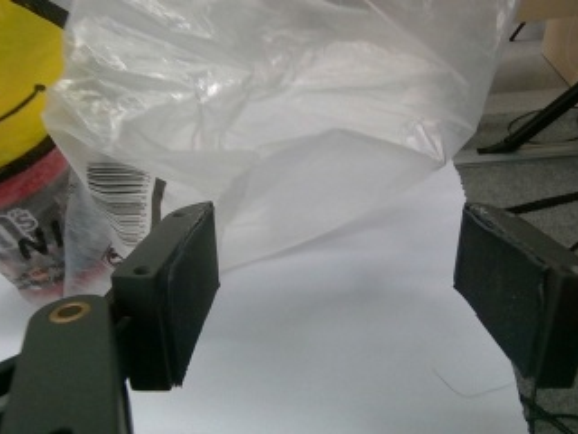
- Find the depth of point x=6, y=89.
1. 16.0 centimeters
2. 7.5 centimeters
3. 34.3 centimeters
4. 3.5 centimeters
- 1.
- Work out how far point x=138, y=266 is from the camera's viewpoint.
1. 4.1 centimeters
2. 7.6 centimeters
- 2.
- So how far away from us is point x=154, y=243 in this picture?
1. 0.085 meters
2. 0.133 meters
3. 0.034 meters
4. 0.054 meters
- 1.
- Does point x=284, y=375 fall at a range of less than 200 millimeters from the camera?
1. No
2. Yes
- 2.
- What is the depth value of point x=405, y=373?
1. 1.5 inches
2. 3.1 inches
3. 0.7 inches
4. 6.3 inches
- 4.
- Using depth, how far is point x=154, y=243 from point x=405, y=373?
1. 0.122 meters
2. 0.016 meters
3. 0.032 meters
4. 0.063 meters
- 1.
